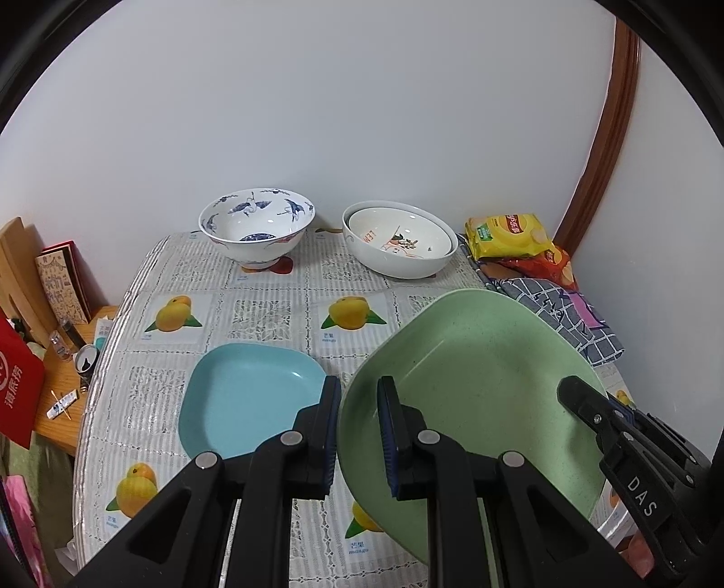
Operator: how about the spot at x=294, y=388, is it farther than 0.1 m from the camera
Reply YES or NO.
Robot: YES
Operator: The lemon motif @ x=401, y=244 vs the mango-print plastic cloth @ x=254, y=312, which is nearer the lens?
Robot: Closer: the mango-print plastic cloth
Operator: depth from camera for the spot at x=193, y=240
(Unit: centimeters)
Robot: Looks like 44.4 cm.
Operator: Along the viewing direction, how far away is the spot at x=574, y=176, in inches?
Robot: Its depth is about 19.7 in.
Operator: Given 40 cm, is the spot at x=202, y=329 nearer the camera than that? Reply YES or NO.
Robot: YES
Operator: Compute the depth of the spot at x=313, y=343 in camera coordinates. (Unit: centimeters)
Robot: It's roughly 33.6 cm from the lens.
